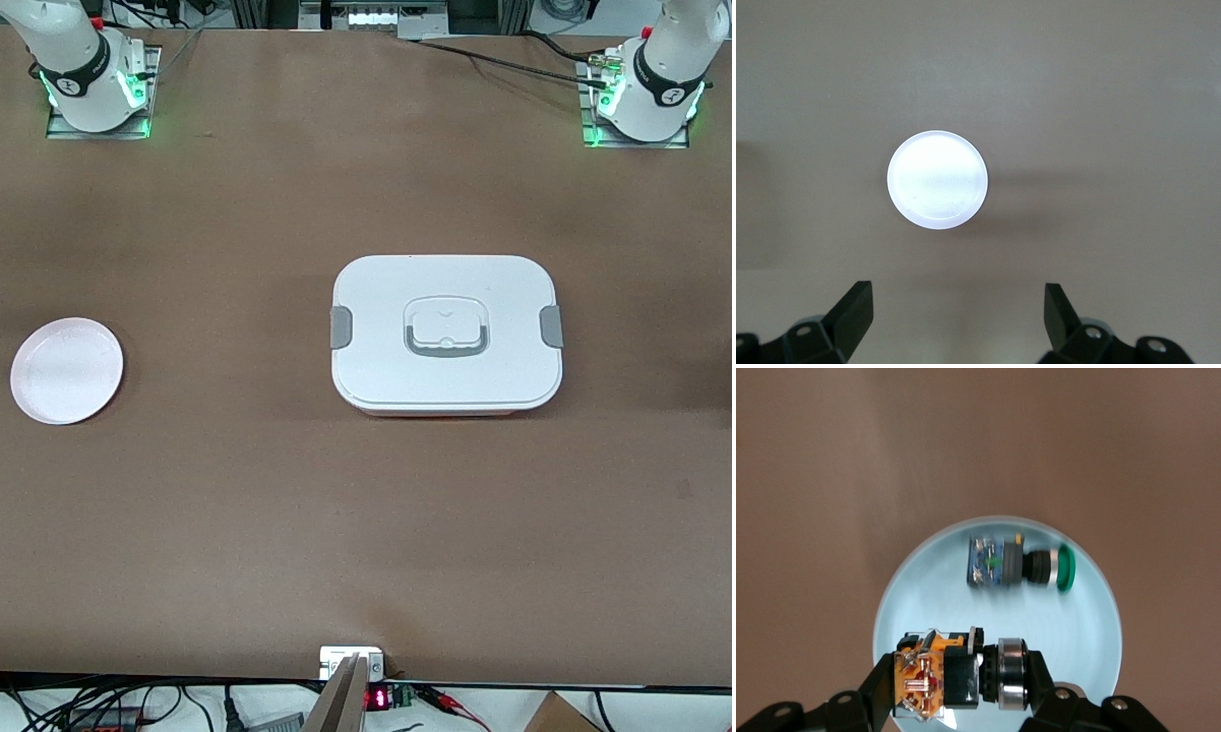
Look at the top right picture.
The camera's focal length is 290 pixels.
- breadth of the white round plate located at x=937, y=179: 7 inches
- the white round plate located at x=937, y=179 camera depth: 22 inches
